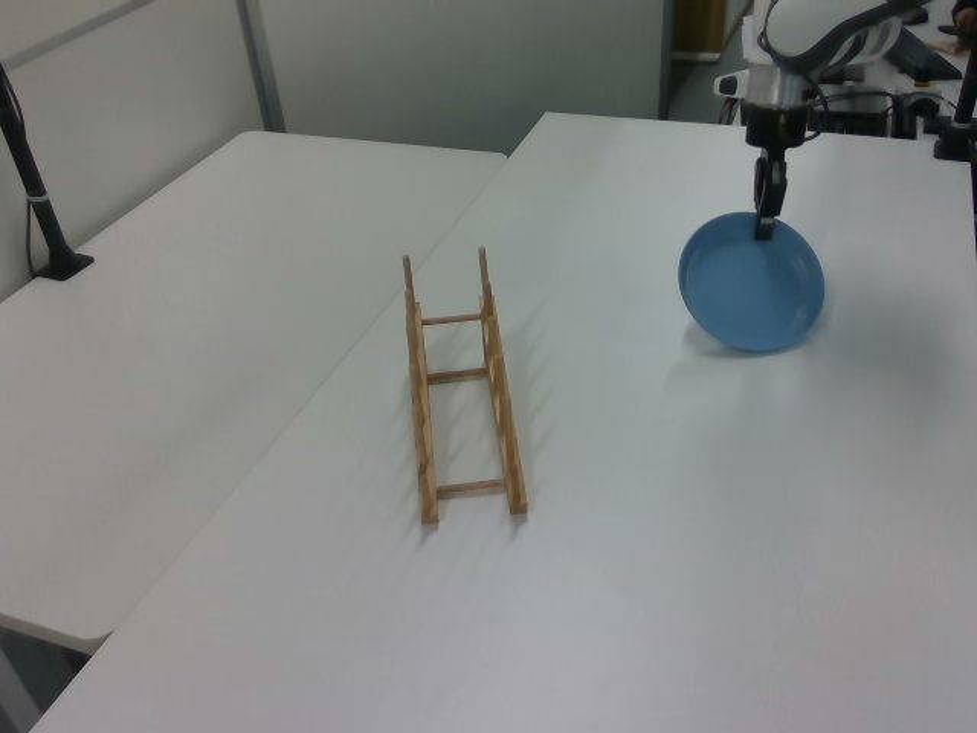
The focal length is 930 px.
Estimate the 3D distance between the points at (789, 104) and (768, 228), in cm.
16.5
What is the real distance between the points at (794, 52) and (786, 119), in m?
0.15
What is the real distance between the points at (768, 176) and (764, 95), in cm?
10.4
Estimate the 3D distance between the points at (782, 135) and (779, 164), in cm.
3.7
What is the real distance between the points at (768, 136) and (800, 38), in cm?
18.3
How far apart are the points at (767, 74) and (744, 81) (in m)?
0.04
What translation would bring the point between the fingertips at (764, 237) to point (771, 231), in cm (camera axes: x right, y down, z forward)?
0.4, -0.5, -2.3
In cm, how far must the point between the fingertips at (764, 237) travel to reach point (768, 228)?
2.5
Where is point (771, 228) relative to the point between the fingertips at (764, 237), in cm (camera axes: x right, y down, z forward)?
0.3, -0.9, -2.4
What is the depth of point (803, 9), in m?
1.01
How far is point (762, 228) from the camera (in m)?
1.26
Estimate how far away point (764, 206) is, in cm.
122.6
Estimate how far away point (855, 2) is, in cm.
98.1
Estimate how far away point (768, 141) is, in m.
1.20
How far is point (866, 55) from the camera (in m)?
1.08
